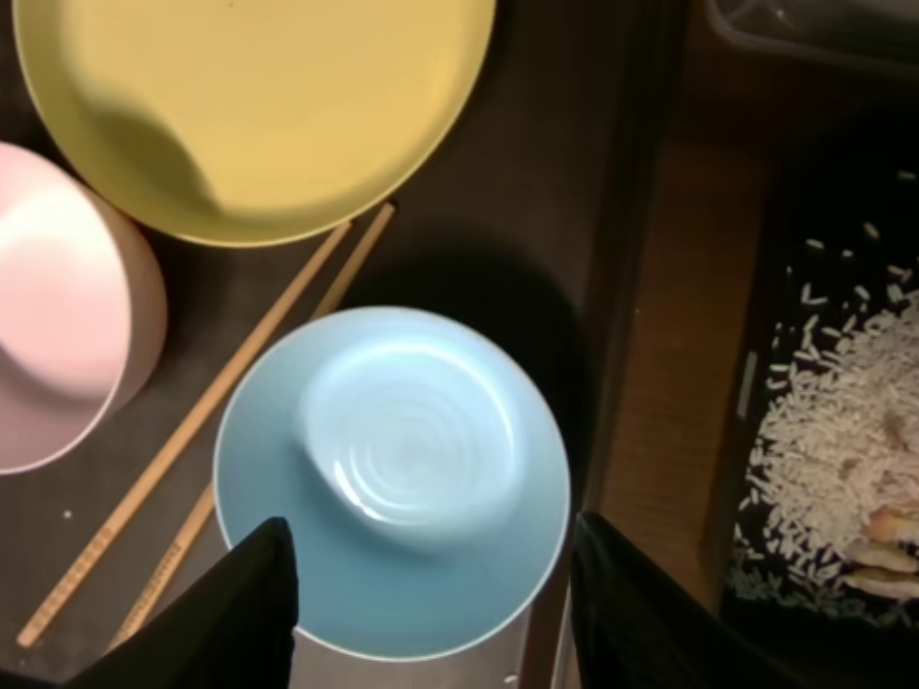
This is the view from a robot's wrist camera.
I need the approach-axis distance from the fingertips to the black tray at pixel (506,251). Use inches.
6 inches
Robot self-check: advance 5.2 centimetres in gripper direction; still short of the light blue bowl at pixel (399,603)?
yes
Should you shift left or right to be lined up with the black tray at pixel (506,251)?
right
